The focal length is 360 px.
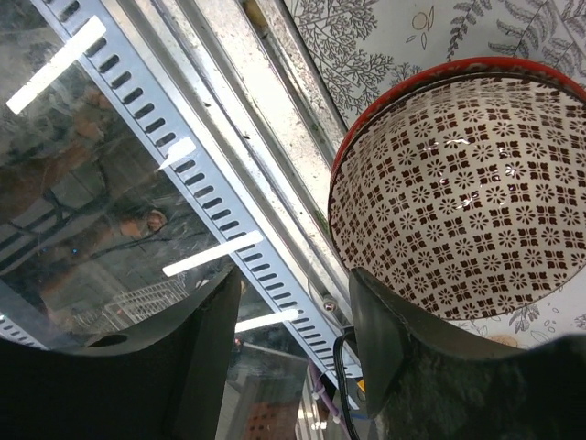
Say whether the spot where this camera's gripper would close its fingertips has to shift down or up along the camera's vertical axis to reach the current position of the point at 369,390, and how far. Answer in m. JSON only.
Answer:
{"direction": "down", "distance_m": 0.032}

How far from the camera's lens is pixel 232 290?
0.420ft

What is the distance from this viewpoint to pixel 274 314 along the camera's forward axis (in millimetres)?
325

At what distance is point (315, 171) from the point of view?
0.780ft

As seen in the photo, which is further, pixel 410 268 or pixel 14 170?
pixel 14 170

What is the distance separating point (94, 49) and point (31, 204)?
16.2 centimetres

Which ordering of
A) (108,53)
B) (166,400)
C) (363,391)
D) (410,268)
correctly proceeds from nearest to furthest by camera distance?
(166,400) < (410,268) < (108,53) < (363,391)

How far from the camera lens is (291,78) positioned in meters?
0.207

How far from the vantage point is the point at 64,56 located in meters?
0.225

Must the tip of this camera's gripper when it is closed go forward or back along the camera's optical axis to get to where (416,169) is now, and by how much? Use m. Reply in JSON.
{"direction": "forward", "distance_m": 0.048}

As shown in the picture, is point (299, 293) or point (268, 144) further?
point (299, 293)

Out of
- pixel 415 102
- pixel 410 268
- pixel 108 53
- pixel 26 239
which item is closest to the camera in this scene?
pixel 415 102

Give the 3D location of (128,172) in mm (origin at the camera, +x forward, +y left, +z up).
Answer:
(266, 125, 38)

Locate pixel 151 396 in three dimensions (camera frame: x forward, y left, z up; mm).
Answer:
(60, 24, -29)

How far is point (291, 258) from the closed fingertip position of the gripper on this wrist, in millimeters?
134

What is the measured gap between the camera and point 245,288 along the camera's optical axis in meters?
0.312

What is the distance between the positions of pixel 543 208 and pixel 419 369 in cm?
14.8

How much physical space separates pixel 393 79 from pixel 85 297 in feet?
1.158

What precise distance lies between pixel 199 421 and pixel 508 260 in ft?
0.532

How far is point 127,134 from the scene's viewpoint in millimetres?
248

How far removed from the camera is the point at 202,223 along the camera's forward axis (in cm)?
28.0

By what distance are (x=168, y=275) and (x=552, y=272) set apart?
0.928 feet

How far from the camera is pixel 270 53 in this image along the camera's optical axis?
0.201 m

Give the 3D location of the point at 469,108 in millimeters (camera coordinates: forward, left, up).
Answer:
(168, -82, 55)

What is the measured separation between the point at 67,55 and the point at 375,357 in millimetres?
253

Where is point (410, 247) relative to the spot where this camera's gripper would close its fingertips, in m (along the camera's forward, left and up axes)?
(0.053, -0.065, 0.005)
